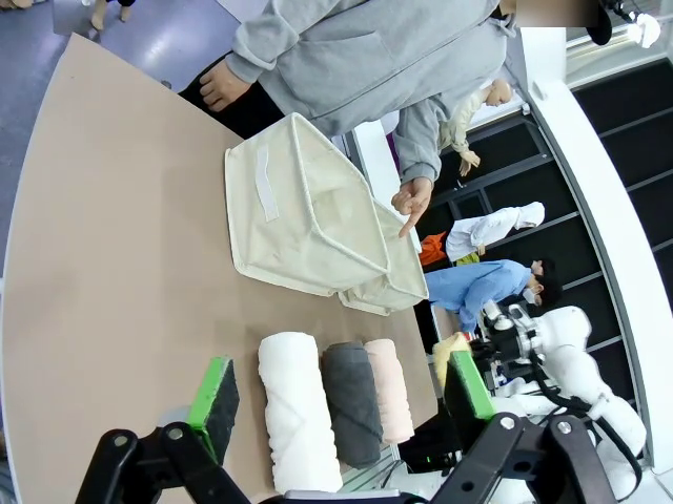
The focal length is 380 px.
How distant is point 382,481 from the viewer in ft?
3.07

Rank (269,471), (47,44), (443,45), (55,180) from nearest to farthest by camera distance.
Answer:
(55,180) → (269,471) → (443,45) → (47,44)

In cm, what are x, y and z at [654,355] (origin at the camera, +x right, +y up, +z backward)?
(329.2, -100.9, -285.4)

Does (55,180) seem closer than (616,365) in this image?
Yes

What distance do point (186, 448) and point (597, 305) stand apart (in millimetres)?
4537

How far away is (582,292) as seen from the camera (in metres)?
3.62

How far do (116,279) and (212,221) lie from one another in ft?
0.63

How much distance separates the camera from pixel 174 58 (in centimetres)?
171.7

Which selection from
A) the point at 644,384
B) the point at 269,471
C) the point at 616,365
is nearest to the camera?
the point at 269,471

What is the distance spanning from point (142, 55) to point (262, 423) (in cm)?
181.1

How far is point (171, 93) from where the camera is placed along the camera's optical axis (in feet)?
1.65

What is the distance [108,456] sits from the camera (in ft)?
0.26

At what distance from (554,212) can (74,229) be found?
175.78 inches

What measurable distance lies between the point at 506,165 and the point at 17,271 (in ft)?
15.18

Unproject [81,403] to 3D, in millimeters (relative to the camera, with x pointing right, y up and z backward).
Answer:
(-216, -124, -256)

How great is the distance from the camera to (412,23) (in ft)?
2.01

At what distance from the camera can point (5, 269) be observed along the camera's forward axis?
22.9 cm

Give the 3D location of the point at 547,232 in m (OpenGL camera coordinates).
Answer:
(2.398, 0.287, -3.873)

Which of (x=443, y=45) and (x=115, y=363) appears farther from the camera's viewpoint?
(x=443, y=45)

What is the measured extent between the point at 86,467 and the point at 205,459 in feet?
0.85

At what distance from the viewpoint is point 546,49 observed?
3032 mm

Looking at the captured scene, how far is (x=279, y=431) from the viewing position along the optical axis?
42.2 centimetres

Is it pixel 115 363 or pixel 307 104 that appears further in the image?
pixel 307 104
